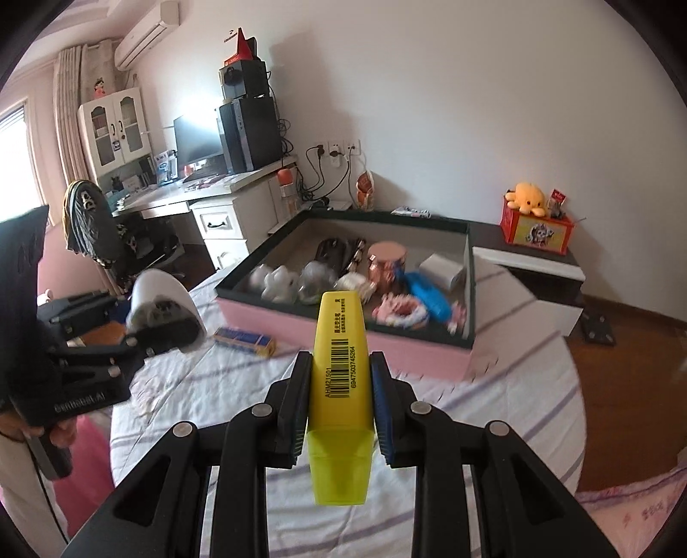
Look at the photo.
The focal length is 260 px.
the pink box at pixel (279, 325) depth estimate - 27.0 centimetres
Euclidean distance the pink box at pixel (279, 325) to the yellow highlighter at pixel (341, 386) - 18.1 centimetres
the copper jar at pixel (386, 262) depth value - 29.8 centimetres
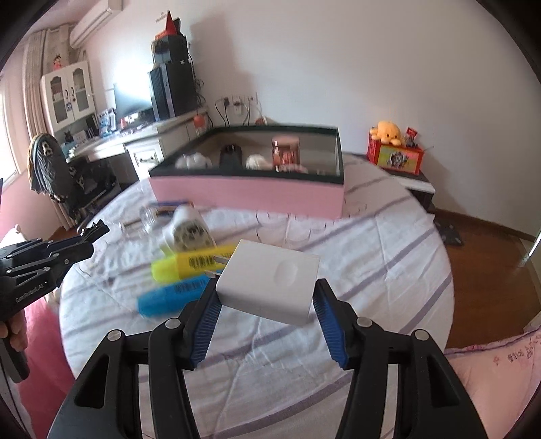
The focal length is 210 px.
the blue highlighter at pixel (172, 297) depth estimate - 15.8 centimetres
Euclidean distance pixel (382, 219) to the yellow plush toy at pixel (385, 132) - 100.0 centimetres
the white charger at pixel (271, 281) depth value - 10.4 centimetres
